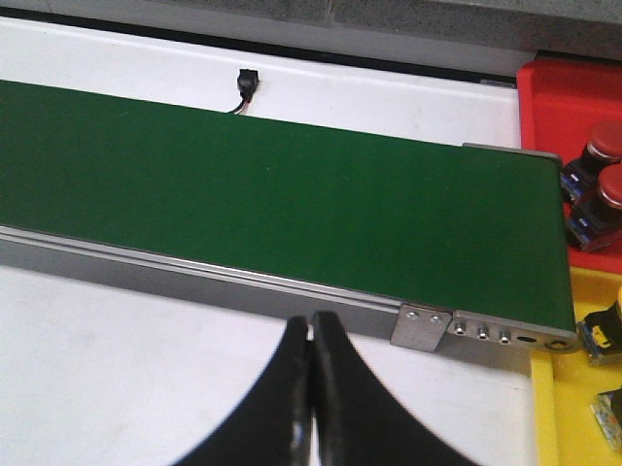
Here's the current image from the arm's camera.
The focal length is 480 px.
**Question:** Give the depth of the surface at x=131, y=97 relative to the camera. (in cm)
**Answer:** 53.2 centimeters

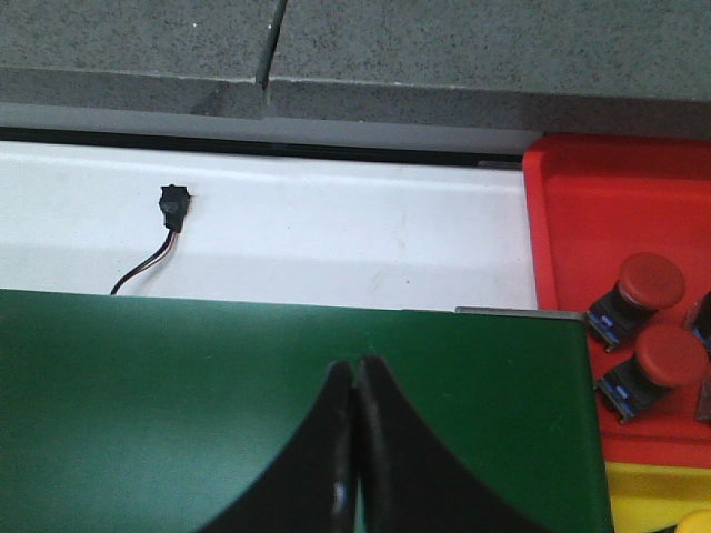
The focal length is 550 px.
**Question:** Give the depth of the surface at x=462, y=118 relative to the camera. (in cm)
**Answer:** 41.5 centimeters

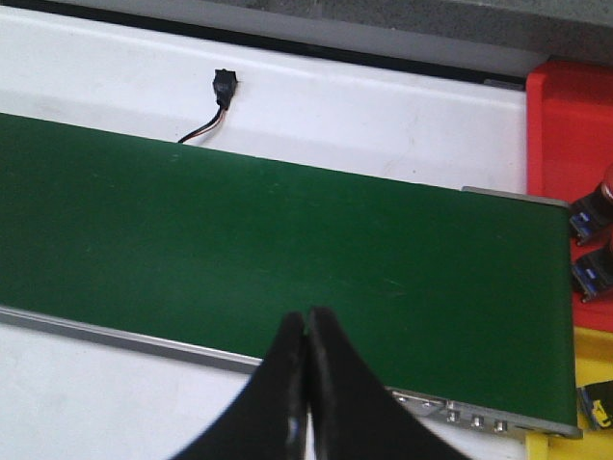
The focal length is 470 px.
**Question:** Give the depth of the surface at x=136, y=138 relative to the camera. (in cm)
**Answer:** 36.7 centimeters

